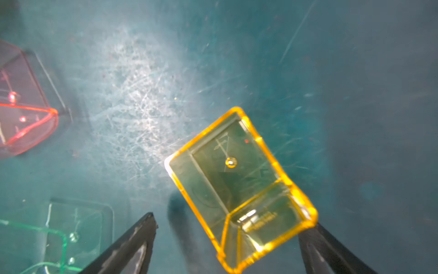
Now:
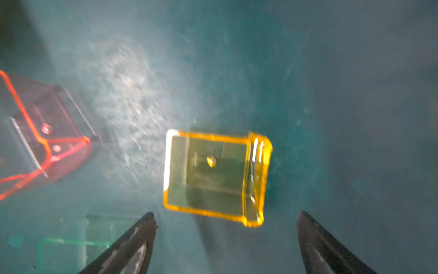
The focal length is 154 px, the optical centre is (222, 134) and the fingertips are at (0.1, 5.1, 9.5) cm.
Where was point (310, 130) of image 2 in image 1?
[311, 118]
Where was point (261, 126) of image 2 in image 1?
[253, 109]
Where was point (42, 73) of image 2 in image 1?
[12, 34]
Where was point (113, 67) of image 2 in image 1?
[89, 32]
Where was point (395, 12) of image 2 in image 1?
out of view
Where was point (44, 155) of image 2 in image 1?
[9, 126]
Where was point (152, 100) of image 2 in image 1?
[128, 71]
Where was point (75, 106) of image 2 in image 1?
[45, 73]
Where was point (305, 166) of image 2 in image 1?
[303, 161]
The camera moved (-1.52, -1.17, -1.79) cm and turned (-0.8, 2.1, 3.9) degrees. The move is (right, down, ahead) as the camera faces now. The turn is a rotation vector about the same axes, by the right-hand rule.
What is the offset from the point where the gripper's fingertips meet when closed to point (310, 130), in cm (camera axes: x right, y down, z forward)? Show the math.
In image 1: (311, 118)
Lens distortion: small
Corrected for the turn = (311, 118) rotated by (0.8, -2.1, -3.9) degrees = (302, 110)
Parallax in y = 110 - 130 = -20 px
Pixels from centre = 110 - 134 = -24 px
Depth = (focal length · move down - pixels from centre · move ahead) / parallax = (154 · (-1.17) - (-24) · (-1.79)) / (-20) = (-180.18 - 42.96) / (-20) = -223.14 / (-20) = 11.2 cm
Right of the camera = (x - centre x) · depth / focal length = (310 - 222) · 11.2 / 154 = 6.4 cm
Down from the camera = (y - centre y) · depth / focal length = (130 - 134) · 11.2 / 154 = -0.3 cm
From the fingertips = (right, down, depth) - fingertips = (6.4, -0.3, 11.2) - (0.1, 5.1, 9.5) = (6.3, -5.4, 1.7) cm
Between the fingers? no
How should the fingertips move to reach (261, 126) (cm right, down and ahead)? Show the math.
In image 1: (253, 109)
Lens distortion: small
Corrected for the turn = (253, 109) rotated by (0.8, -2.1, -3.9) degrees = (245, 105)
Parallax in y = 105 - 126 = -21 px
Pixels from centre = 105 - 134 = -29 px
Depth = (focal length · move down - pixels from centre · move ahead) / parallax = (154 · (-1.17) - (-29) · (-1.79)) / (-21) = (-180.18 - 51.91) / (-21) = -232.09 / (-21) = 11.1 cm
Right of the camera = (x - centre x) · depth / focal length = (261 - 222) · 11.1 / 154 = 2.8 cm
Down from the camera = (y - centre y) · depth / focal length = (126 - 134) · 11.1 / 154 = -0.6 cm
From the fingertips = (right, down, depth) - fingertips = (2.8, -0.6, 11.1) - (0.1, 5.1, 9.5) = (2.7, -5.7, 1.6) cm
Between the fingers? no
